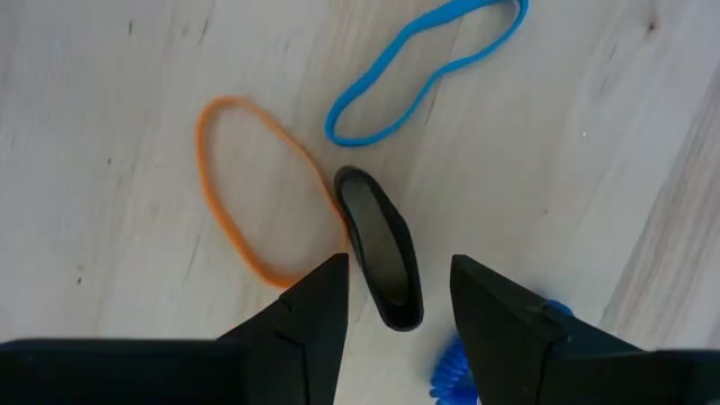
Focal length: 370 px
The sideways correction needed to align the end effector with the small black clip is 5 millimetres left.
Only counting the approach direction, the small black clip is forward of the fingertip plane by 22 millimetres.
